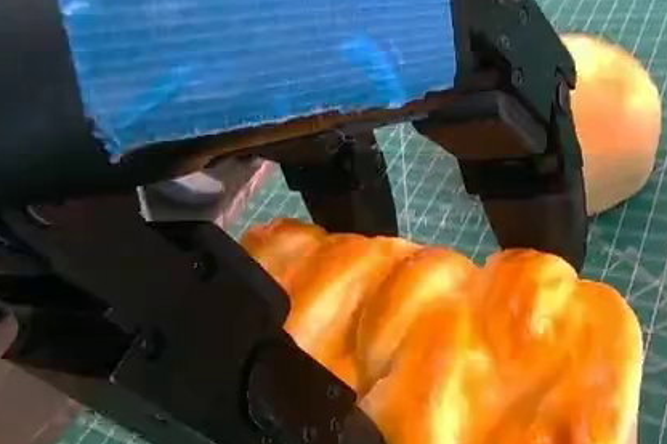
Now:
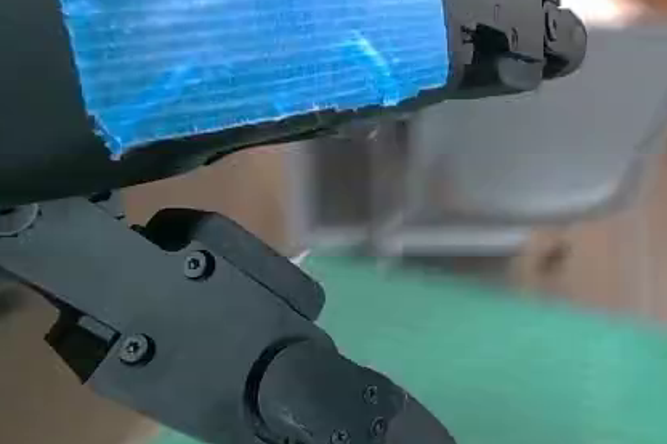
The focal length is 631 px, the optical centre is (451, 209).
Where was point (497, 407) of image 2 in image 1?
out of view
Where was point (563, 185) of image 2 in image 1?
out of view
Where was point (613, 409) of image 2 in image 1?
out of view
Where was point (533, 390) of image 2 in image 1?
out of view
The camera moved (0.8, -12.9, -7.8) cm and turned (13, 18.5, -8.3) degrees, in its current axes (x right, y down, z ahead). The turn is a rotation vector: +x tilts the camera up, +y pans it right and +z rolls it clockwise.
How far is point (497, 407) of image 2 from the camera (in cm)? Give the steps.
In image 1: out of view, so can't triangulate
Estimated depth ≈ 41.0 cm
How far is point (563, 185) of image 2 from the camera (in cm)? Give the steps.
In image 1: out of view, so can't triangulate
Estimated depth ≈ 113.0 cm
